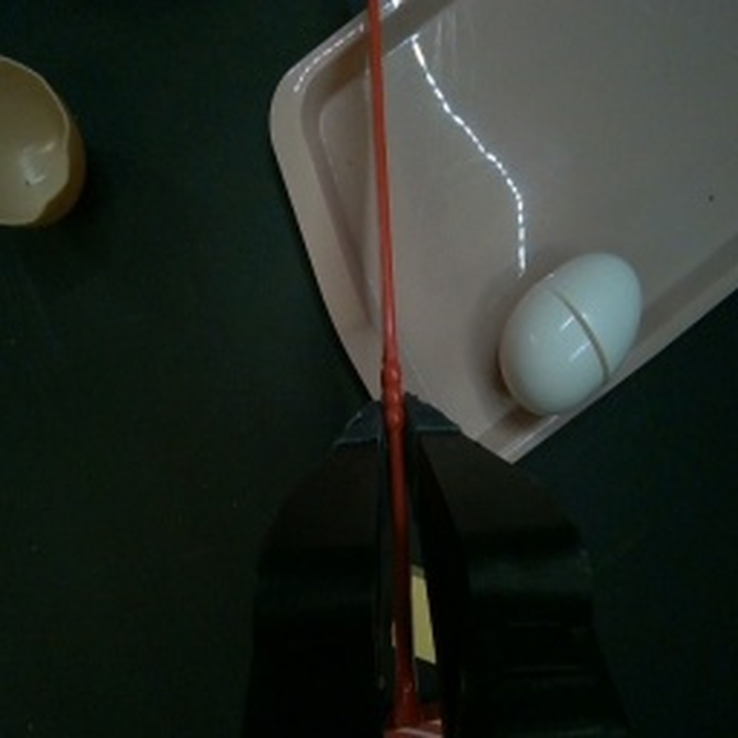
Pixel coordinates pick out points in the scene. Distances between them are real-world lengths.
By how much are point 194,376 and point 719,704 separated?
0.261 m

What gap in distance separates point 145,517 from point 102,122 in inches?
4.62

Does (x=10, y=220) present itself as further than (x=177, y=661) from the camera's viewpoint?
No

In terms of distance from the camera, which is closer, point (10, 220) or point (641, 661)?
point (10, 220)

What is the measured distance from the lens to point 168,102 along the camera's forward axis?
6.86 inches

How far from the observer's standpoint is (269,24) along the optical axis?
0.176 metres

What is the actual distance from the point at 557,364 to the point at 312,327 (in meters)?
0.093

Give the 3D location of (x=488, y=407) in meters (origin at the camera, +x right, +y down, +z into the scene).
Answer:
(0.049, 0.013, 0.190)

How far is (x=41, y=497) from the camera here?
7.01 inches

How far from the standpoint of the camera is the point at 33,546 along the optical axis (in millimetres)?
179

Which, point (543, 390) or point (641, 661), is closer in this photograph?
point (543, 390)

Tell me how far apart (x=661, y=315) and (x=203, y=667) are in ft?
0.733

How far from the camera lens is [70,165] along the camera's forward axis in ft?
0.487

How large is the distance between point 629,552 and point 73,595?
239 millimetres

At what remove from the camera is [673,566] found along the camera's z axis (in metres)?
0.207

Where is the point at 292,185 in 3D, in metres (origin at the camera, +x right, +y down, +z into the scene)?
(-0.030, -0.052, 0.174)

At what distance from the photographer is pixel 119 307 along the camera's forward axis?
176 millimetres

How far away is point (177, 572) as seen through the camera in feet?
0.601

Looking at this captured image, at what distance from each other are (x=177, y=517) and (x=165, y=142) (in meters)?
0.111

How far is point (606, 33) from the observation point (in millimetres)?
180

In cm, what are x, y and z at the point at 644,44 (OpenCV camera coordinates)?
(11.1, -9.8, 18.1)
